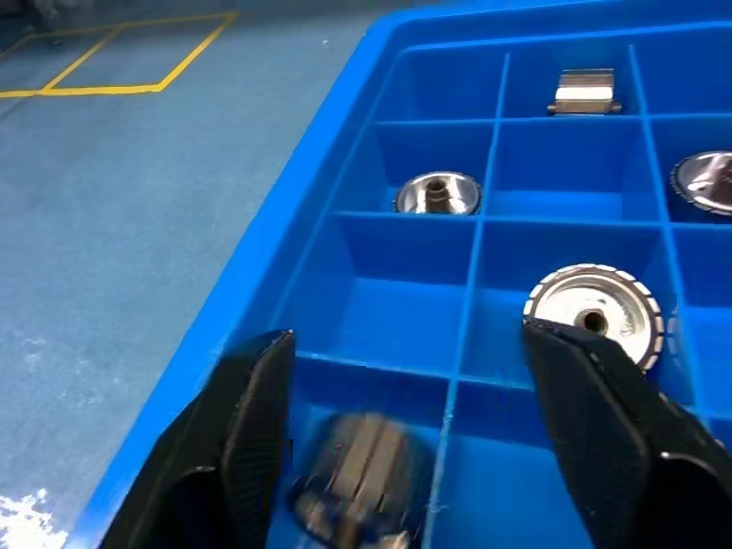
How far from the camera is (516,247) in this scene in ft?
0.550

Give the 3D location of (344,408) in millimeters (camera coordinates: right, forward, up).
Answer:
(-8, 151, -44)

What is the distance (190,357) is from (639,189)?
6.77 inches

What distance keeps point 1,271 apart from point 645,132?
1.237 ft

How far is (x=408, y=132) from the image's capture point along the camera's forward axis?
0.695ft

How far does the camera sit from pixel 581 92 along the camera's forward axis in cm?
20.7

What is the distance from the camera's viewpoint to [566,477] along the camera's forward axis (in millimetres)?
82

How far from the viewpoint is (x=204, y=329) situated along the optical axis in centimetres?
12.9

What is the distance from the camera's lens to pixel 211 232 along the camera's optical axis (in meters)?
0.279

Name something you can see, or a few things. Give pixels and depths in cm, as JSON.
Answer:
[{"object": "ribbed roller", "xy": [356, 467], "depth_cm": 12.2}]

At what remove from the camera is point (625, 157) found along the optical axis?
19.2cm

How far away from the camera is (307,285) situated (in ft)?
0.526

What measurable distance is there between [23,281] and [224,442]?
0.299 meters

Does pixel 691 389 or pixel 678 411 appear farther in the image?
pixel 691 389

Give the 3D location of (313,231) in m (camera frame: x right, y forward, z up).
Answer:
(-0.020, 0.166, 0.017)

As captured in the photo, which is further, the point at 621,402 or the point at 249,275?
the point at 249,275

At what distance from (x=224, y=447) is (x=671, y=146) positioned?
203 millimetres

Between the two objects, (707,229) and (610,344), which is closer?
(610,344)
